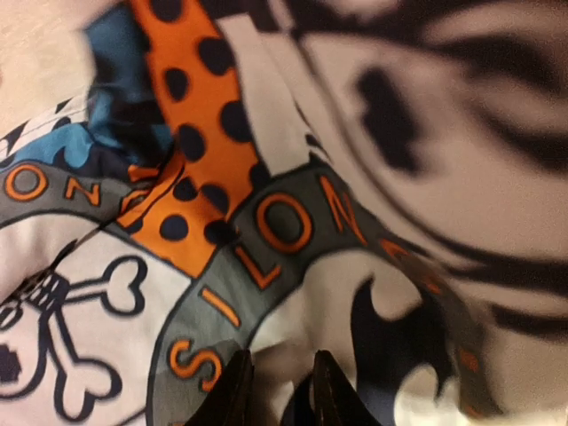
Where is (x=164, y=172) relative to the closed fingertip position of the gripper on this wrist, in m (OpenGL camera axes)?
(-0.052, 0.068, -0.032)

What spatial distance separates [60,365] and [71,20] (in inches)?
10.59

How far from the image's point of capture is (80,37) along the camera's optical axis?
0.17 meters

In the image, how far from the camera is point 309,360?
0.10 meters

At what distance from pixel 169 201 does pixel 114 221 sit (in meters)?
0.03

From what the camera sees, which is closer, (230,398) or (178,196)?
(230,398)

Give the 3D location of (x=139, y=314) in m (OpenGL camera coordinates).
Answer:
(-0.052, -0.039, -0.098)

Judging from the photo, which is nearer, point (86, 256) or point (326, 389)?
point (326, 389)

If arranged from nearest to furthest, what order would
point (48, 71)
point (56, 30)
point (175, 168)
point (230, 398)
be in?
point (230, 398) < point (175, 168) < point (48, 71) < point (56, 30)

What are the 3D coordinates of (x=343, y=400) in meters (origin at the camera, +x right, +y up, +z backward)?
(0.015, -0.047, -0.063)

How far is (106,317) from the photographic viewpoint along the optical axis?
9.4 cm

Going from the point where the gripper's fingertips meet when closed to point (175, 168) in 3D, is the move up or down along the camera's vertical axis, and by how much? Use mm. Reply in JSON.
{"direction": "up", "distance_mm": 70}

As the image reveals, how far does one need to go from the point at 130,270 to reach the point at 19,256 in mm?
52

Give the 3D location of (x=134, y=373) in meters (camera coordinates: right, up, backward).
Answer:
(-0.052, -0.058, -0.087)

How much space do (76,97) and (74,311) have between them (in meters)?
0.12

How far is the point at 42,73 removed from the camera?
14.9cm

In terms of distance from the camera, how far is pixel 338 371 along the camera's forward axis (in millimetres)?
77

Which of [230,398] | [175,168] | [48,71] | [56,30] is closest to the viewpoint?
[230,398]

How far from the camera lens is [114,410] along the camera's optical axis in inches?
3.06

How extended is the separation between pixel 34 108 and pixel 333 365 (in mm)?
203

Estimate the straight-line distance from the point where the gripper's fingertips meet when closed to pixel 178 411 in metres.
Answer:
0.04

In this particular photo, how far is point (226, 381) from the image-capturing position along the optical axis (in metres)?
0.07

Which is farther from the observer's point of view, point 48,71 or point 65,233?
point 48,71

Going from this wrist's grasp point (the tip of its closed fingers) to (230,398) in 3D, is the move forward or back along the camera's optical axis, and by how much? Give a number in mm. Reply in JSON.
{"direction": "back", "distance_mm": 28}

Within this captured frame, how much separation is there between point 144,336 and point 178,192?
6.0cm

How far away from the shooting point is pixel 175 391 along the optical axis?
0.09 meters

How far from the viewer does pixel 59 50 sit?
16.3cm
